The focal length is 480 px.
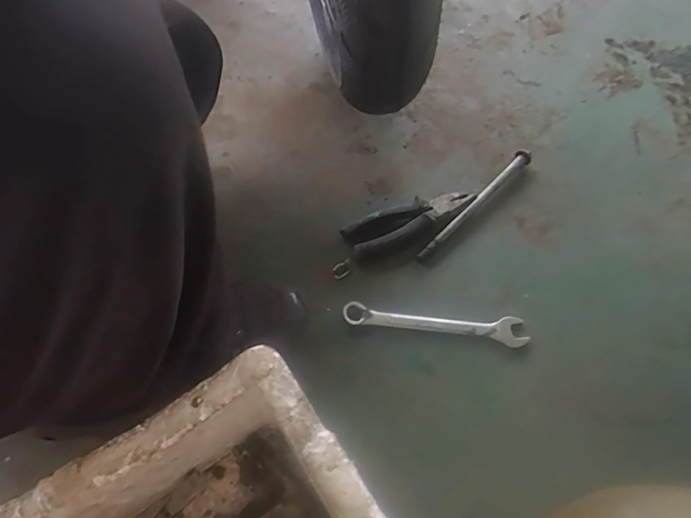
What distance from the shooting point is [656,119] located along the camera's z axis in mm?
696

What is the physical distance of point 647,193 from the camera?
0.62 meters

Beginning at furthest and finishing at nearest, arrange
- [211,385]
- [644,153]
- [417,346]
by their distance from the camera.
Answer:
[644,153] > [417,346] > [211,385]

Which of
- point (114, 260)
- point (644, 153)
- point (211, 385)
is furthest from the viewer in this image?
point (644, 153)

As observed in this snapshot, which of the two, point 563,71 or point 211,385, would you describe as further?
point 563,71

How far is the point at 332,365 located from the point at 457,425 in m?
0.14

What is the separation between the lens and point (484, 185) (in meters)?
0.62

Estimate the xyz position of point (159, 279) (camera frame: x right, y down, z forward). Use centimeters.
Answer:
(-6.8, 0.8, 17.4)

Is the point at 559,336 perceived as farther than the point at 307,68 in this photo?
No

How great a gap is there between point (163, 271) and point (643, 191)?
0.65 metres

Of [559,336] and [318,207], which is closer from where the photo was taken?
[559,336]

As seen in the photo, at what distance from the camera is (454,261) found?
570 millimetres

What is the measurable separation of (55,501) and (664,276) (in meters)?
0.64

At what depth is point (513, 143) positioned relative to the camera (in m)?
0.67

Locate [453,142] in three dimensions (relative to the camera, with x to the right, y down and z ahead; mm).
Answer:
(149, -162, 663)

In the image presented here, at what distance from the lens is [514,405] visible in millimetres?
498

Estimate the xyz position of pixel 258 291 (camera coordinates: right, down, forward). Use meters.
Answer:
(-0.089, 0.033, 0.490)

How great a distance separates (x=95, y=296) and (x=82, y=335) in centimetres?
1.8

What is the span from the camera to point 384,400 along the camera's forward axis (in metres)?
0.49

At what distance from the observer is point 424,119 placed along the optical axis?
685 millimetres

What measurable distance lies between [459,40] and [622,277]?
0.45 meters

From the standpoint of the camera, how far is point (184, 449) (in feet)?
1.19

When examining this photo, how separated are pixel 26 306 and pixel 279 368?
238 mm
